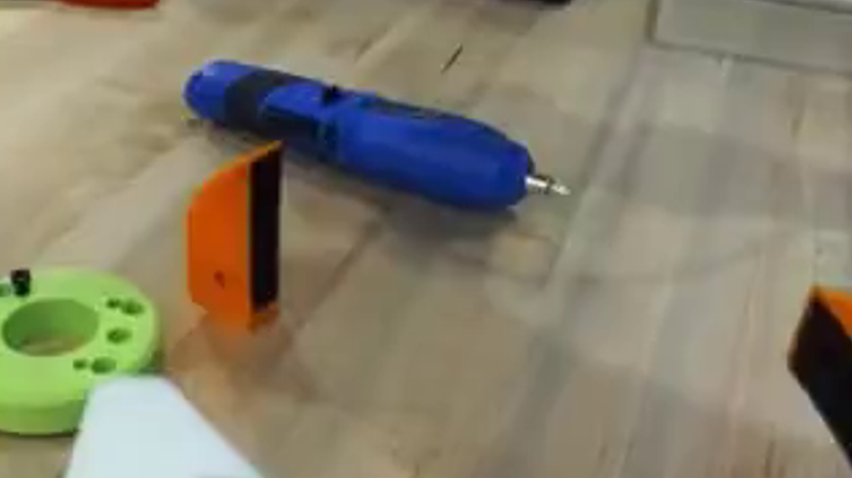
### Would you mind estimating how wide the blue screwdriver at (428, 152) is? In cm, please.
4.2 cm

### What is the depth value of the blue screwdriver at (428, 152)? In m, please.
0.507 m

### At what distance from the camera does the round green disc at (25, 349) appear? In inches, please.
16.2 in

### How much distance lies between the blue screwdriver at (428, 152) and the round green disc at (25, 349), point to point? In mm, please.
221 mm

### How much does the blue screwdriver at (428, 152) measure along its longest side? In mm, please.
221 mm

